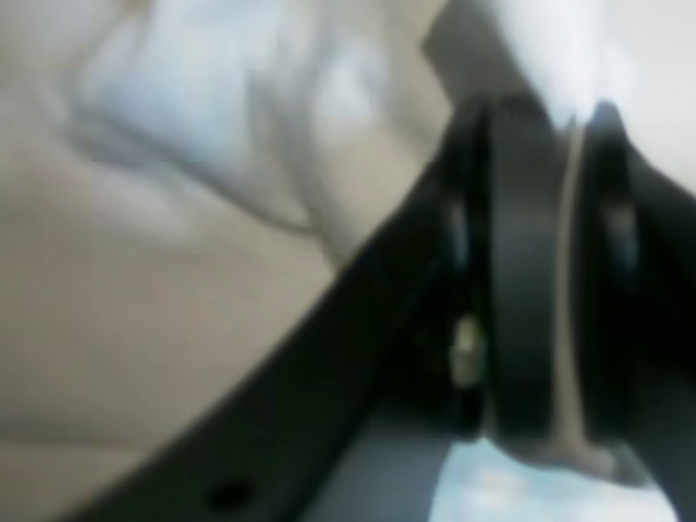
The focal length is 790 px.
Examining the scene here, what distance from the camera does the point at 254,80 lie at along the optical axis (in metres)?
0.21

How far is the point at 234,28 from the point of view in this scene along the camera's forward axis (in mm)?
213

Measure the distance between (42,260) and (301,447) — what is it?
0.19 metres

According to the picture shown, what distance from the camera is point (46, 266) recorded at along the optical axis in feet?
0.78

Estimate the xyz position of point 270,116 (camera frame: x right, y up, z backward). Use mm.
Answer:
(-18, 37, -213)

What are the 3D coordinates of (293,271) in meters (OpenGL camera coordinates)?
(-0.013, -0.003, -0.222)

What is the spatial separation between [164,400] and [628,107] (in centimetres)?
14.5

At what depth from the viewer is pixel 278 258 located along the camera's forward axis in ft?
0.73

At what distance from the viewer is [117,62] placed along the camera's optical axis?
0.722ft

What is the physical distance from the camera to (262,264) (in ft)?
0.73

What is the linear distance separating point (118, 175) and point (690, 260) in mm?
180

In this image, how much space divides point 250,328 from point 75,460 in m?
0.06

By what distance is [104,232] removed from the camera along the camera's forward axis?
0.23 meters

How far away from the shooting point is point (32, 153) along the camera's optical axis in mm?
238

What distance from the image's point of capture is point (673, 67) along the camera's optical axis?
7.92 inches

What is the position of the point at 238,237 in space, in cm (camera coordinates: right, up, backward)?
(-2.7, 0.7, -22.5)
